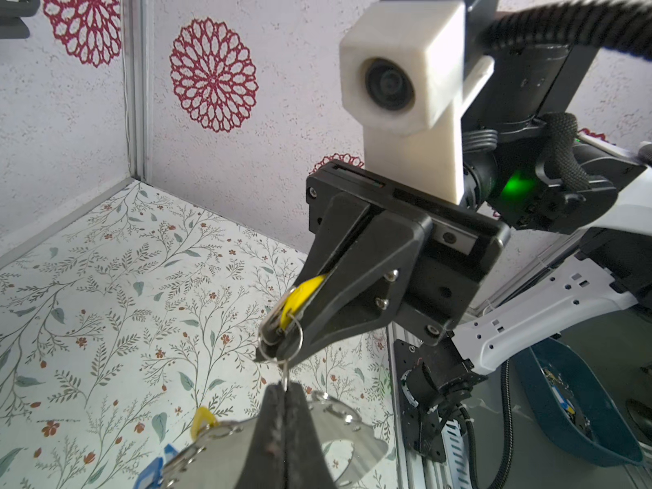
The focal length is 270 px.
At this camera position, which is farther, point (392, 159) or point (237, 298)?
point (237, 298)

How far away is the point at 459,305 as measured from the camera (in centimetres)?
14.9

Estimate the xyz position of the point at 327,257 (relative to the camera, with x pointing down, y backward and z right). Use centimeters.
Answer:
(0.6, -13.1, -0.1)

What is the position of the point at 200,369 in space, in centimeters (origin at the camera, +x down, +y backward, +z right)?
(18.7, -41.2, -20.1)

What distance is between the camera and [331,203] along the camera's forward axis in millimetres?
146

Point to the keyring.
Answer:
(302,298)

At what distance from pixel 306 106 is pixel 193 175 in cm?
35.3

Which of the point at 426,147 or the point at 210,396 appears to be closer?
the point at 426,147

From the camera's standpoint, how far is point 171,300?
18.46 inches

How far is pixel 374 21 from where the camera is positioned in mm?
88

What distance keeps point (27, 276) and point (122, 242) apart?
0.155 metres

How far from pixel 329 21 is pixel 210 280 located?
0.516 meters

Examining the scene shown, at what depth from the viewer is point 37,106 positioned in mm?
392

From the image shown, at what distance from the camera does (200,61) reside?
0.557 meters

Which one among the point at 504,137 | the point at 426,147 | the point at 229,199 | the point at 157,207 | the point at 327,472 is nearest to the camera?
the point at 327,472

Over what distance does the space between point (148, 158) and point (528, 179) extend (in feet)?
2.639

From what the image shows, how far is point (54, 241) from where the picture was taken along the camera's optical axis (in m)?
0.442

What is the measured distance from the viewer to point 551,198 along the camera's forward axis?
206mm
